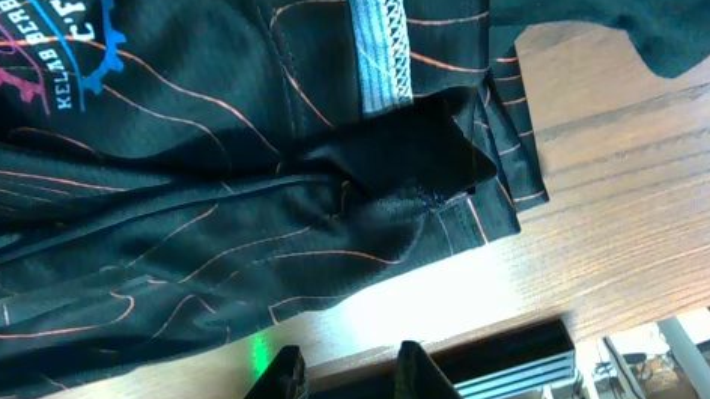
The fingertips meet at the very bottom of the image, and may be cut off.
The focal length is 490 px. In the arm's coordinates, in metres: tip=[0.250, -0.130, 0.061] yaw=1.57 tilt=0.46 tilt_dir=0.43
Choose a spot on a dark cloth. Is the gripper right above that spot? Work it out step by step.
Dark cloth: pixel (146, 191)
Spot straight below the gripper: (306, 181)
Offset right in the image ≈ -0.043 m
Offset up in the image ≈ -0.005 m
Image right, in the arm's axes = (cos(yaw), sin(yaw)) = (cos(1.57), sin(1.57)) = (0.001, 1.000)
Image up, in the arm's axes = (-sin(yaw), cos(yaw)) = (-1.000, 0.001)
Move = offset right · image right + offset up · image up = -0.043 · (0.001, 1.000) + (-0.005) · (-1.000, 0.001) = (0.005, -0.043) m
Goal = tip + move = (0.250, -0.130) + (0.005, -0.043) = (0.255, -0.173) m
Length of the move = √(0.005² + (-0.043)²) = 0.043 m
Lined up (within 0.02 m)? 0.043 ≥ 0.02, so no
